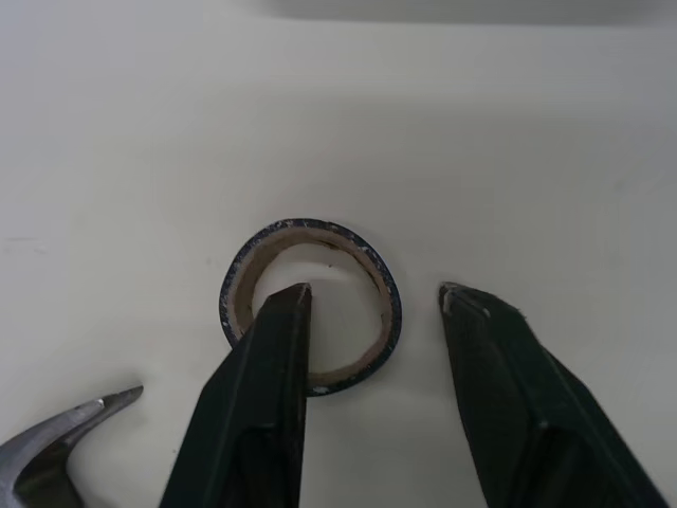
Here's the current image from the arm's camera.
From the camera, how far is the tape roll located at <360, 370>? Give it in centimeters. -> around 9.7 centimeters
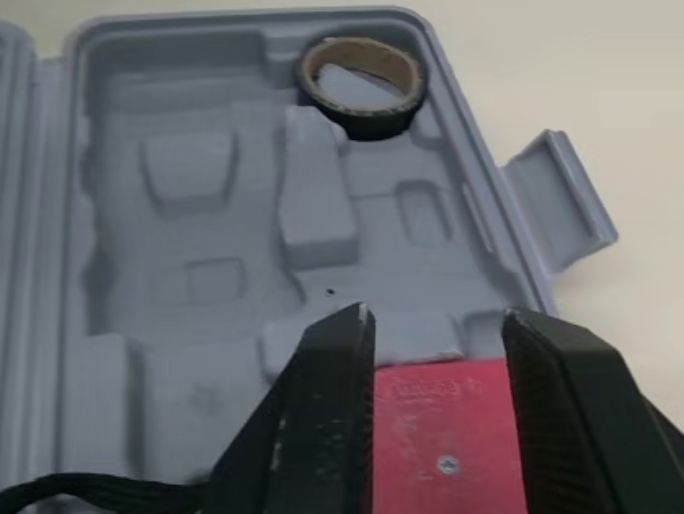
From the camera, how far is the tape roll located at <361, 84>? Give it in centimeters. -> around 21.3 centimeters
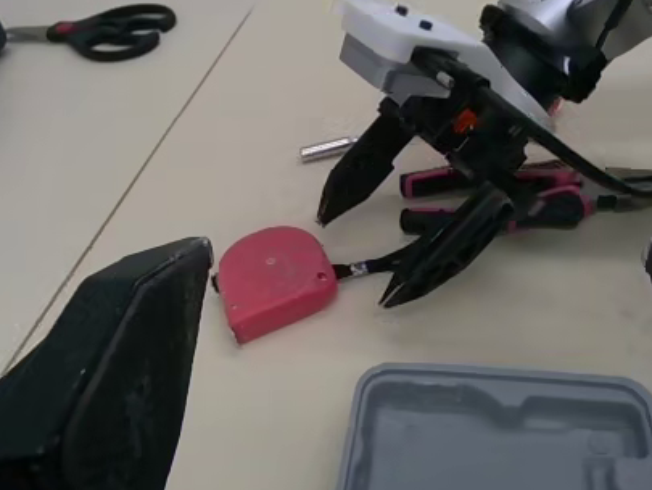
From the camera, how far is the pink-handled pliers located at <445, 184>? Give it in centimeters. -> around 36.1 centimeters
